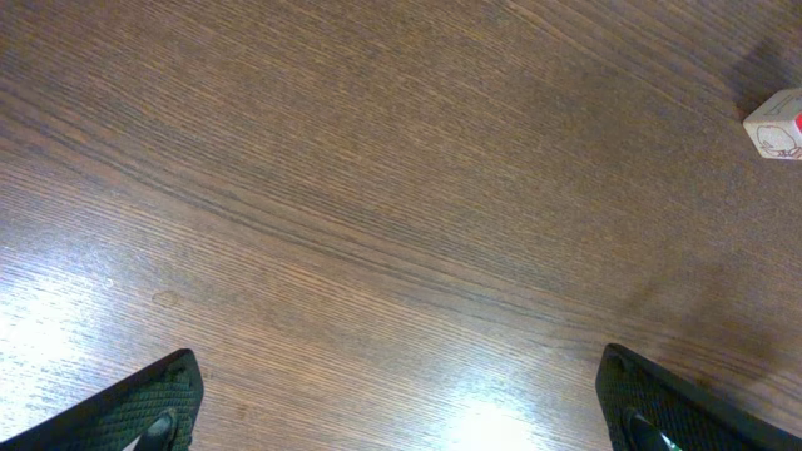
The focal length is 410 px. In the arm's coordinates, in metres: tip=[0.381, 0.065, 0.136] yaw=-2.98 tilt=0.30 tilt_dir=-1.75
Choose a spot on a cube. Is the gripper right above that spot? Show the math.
Cube: pixel (772, 124)
Going straight down, the gripper lands at: (374, 239)
Gap right in the image ≈ 0.228 m
Gap up in the image ≈ 0.068 m
Image right, in the arm's axes = (cos(yaw), sin(yaw)) = (cos(-2.98), sin(-2.98)) = (-0.987, -0.161)
Image up, in the arm's axes = (-sin(yaw), cos(yaw)) = (0.161, -0.987)
Move = gap right × image right + gap up × image up = 0.228 × (-0.987, -0.161) + 0.068 × (0.161, -0.987) = (-0.214, -0.104) m
Target = tip + move = (0.381, 0.065) + (-0.214, -0.104) = (0.167, -0.039) m
Length of the move = √((-0.214)² + (-0.104)²) = 0.238 m
Lined up (within 0.02 m)? 0.238 ≥ 0.02, so no
